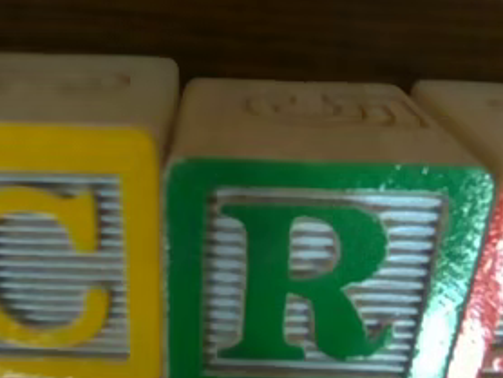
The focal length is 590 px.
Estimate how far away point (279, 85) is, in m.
0.076
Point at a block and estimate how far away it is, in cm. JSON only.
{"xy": [328, 192], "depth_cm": 5.4}
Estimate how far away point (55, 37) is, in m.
0.078
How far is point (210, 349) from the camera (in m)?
0.062
